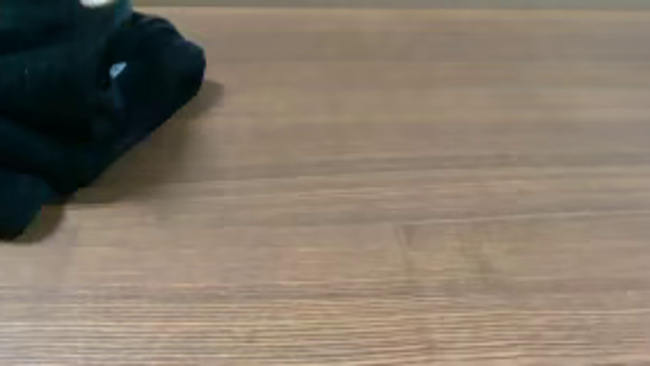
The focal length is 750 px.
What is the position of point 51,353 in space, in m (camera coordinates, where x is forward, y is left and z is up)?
(0.308, 0.112, -0.070)

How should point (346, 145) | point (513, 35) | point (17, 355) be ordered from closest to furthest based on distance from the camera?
point (17, 355)
point (346, 145)
point (513, 35)

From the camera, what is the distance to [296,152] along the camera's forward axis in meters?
0.437

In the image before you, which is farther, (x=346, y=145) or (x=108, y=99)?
(x=346, y=145)

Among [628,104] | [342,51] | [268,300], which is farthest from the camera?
[342,51]

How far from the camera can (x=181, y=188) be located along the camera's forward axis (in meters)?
0.403

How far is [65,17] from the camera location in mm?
425

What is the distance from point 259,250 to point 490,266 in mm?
112

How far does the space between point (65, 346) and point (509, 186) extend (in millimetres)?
247

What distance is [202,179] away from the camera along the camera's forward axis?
0.409 meters

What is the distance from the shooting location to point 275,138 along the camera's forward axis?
44.8cm

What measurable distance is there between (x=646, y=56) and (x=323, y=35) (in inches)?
9.69

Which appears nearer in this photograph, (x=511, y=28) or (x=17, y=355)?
(x=17, y=355)

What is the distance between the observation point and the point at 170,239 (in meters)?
0.369

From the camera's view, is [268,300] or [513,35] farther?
[513,35]

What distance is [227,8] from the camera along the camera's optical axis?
23.57 inches

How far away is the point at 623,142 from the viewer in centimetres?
46.4

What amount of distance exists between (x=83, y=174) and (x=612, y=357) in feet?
0.862

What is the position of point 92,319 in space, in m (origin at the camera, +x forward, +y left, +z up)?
(0.324, 0.101, -0.058)

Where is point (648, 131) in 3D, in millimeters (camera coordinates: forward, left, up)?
(476, -205, 33)

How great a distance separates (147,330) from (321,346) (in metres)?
0.074

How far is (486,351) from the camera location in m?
0.324

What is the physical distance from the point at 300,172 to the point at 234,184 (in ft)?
0.126
